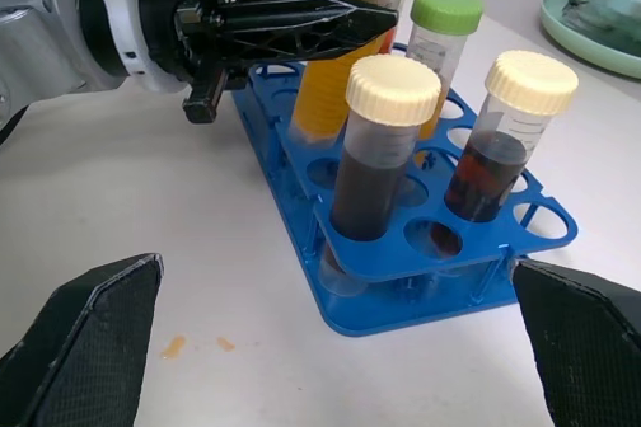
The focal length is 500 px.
Tell me how far into the scene the cream screw cap at pixel <393, 90> sits, measured from the camera. Measure in m. Tell me briefly.
About 0.179 meters from the camera.
open gripper how much for the cream screw cap at pixel <393, 90> in m? Tell me briefly.
About 0.033 meters across.
